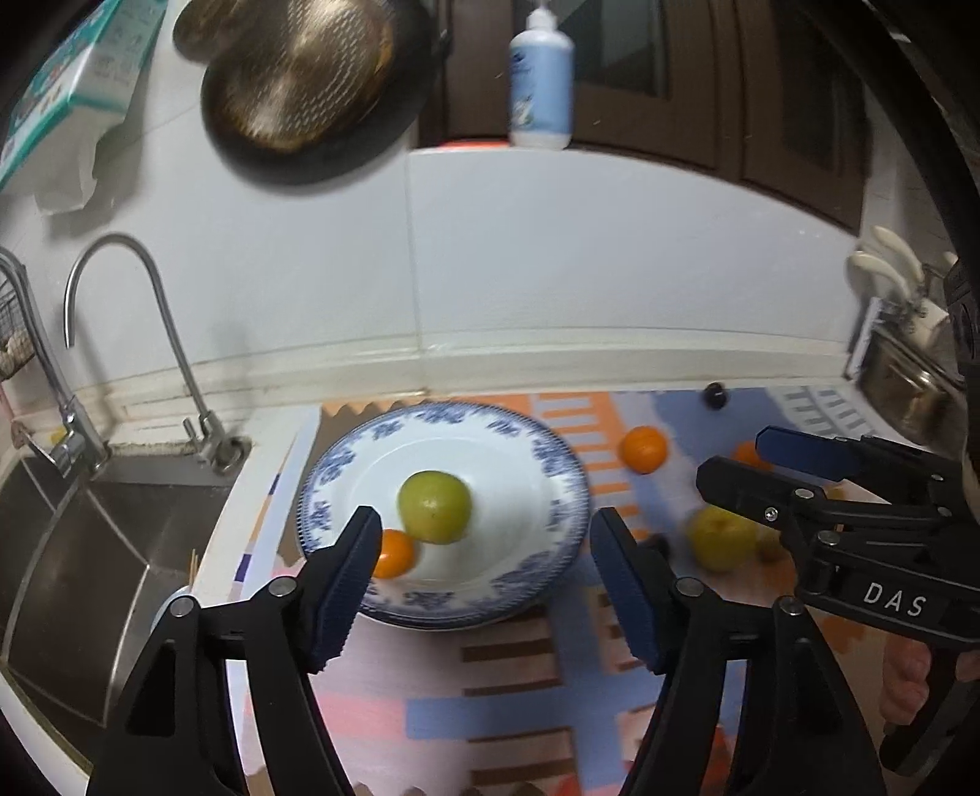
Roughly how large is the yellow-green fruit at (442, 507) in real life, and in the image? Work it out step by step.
Real size ≈ 4.8 cm
Endpoints: (397, 507), (471, 507)
Apparent size = 471 - 397 = 74 px
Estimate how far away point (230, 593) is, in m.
0.20
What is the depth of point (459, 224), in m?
0.31
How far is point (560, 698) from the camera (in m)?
0.16
